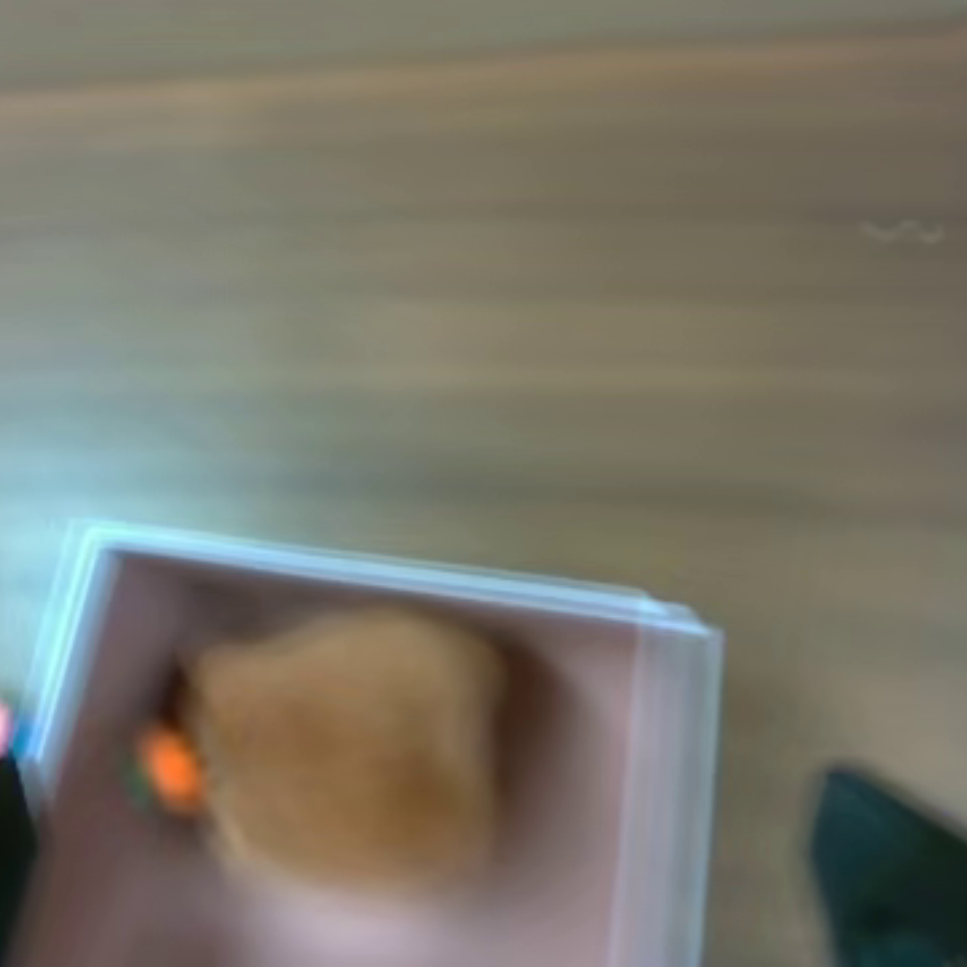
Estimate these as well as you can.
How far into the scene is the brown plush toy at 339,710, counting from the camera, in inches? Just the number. 10.6
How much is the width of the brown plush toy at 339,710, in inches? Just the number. 3.9
